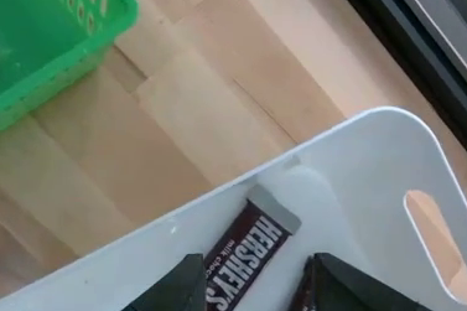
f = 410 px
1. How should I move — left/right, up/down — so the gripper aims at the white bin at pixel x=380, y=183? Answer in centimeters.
Right 5.9 cm; up 0.0 cm
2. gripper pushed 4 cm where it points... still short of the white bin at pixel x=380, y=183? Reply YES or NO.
YES
